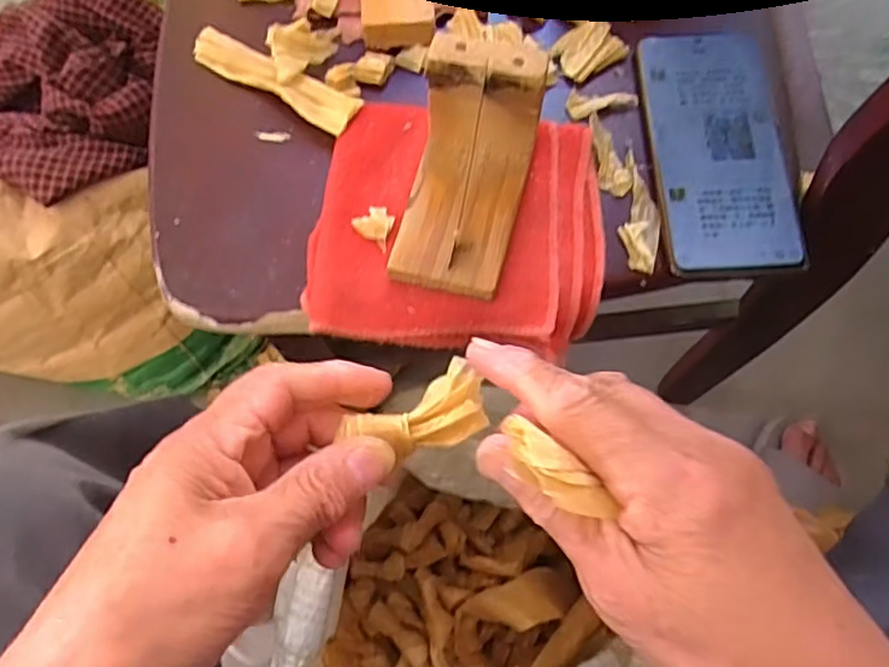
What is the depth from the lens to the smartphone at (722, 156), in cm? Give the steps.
Edge pixels: (700, 34), (740, 275)
Actual size across the view ≈ 14.4 cm
Size in pixels = √((740 - 700)² + (275 - 34)²) = 244 px
Focal length ≈ 690 px
Distance from the camera = focal length · actual size / size in pixels = 690 · 14.4 / 244 = 40.7 cm
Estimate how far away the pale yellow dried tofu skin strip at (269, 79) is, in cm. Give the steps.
Edge pixels: (194, 42), (351, 118)
Actual size across the view ≈ 10.9 cm
Size in pixels = √((351 - 194)² + (118 - 42)²) = 174 px
Distance from the camera = focal length · actual size / size in pixels = 690 · 10.9 / 174 = 43.2 cm
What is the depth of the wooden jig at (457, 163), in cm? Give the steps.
Edge pixels: (493, 40), (444, 290)
Actual size across the view ≈ 13.3 cm
Size in pixels = √((493 - 444)² + (290 - 40)²) = 255 px
Distance from the camera = focal length · actual size / size in pixels = 690 · 13.3 / 255 = 36.0 cm
